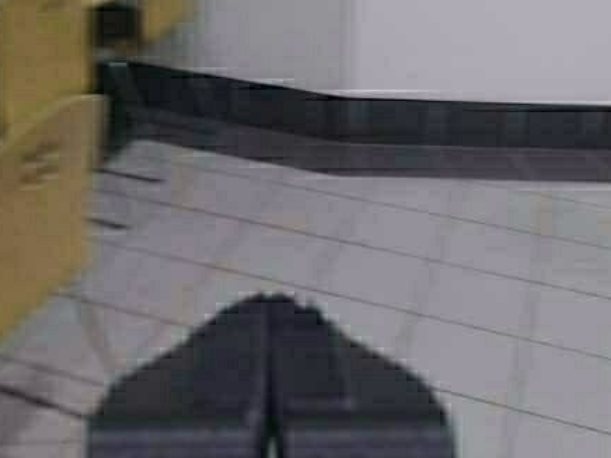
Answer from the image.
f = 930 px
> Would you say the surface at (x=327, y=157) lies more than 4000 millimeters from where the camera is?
No
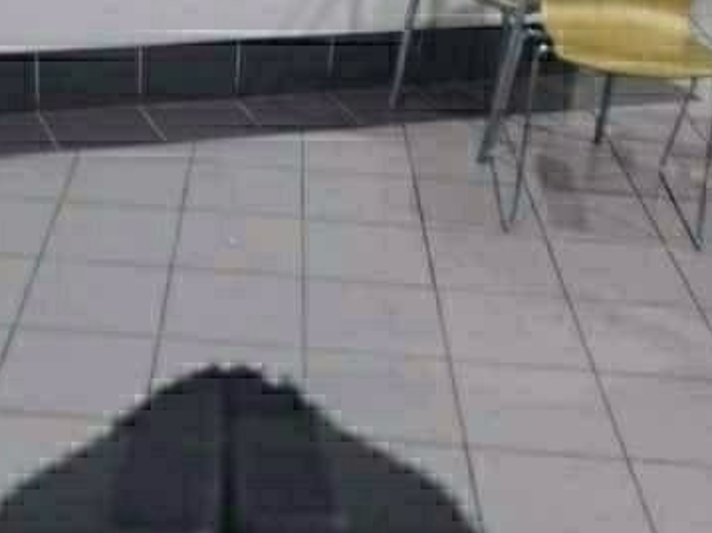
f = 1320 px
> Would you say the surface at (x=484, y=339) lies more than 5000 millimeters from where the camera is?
No
